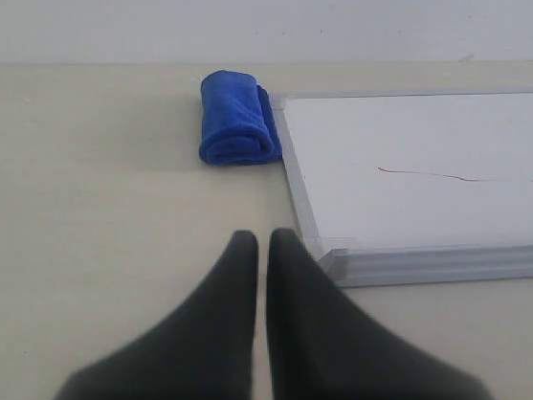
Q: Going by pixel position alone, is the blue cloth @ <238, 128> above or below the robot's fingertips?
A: In the 2D image, the blue cloth @ <238, 128> is above the robot's fingertips.
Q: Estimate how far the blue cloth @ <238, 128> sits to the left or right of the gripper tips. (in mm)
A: The lateral move that lines the hand up with the blue cloth @ <238, 128> is 27 millimetres to the left.
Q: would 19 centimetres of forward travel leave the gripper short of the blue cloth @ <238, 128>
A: yes
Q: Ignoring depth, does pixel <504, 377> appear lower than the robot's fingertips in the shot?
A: Yes.
